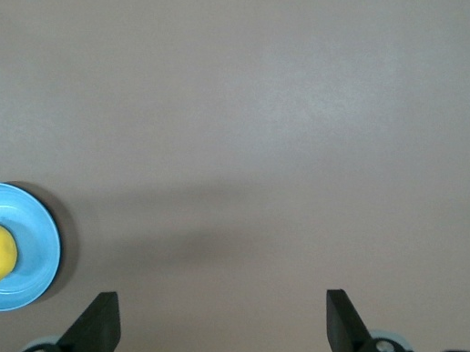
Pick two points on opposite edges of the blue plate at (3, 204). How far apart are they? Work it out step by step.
True size ~ 19.8 cm
Opposite edges: (6, 184), (6, 310)
Apparent size = 310 - 184 = 126 px
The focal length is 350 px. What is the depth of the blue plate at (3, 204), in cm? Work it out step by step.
Distance from the camera = focal length * true size / apparent size = 350 * 19.8 / 126 = 55.0 cm
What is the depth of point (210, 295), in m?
0.552
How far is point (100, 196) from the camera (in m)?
0.543
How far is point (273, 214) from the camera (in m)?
0.539
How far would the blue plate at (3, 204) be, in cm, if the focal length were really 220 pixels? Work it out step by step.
Distance from the camera = focal length * true size / apparent size = 220 * 19.8 / 126 = 34.6 cm
